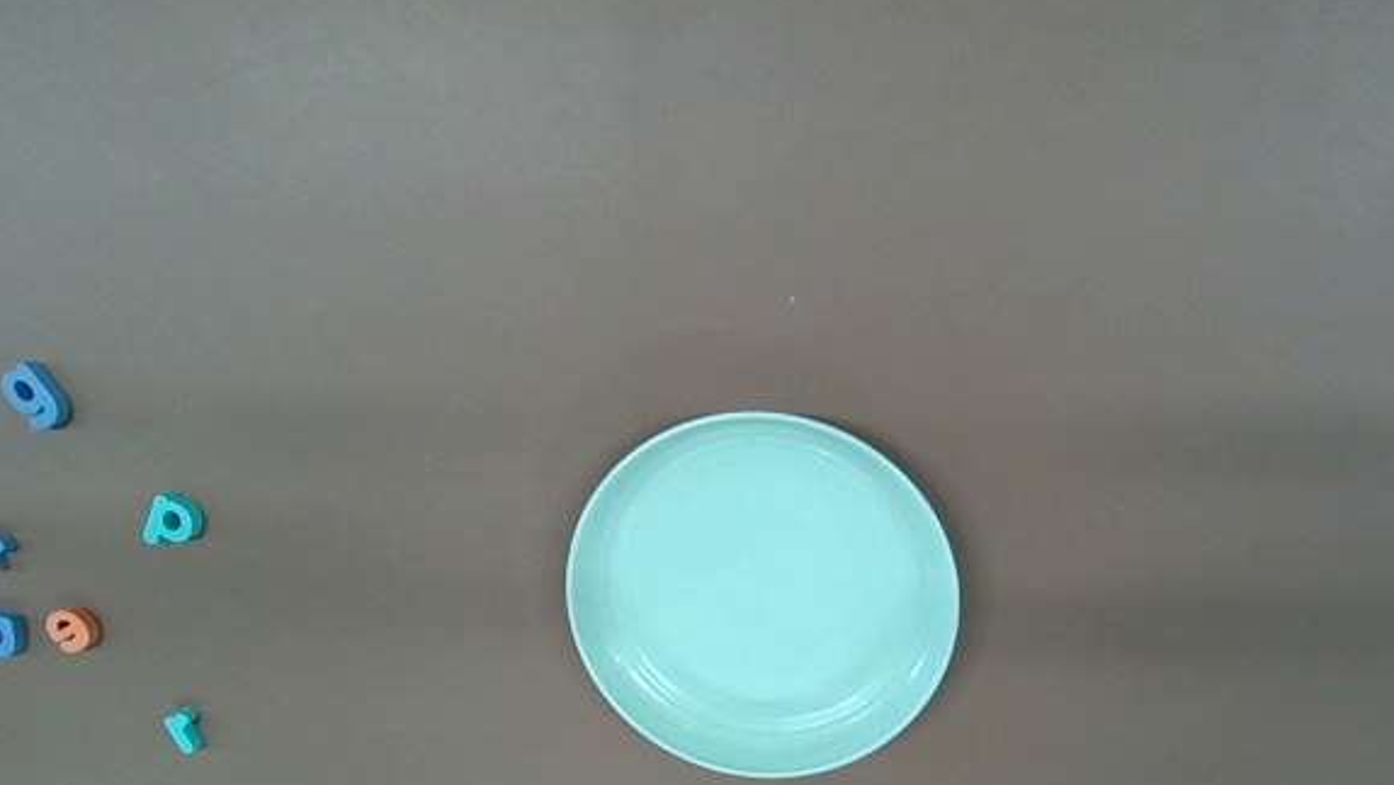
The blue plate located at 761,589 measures 197 millimeters across.
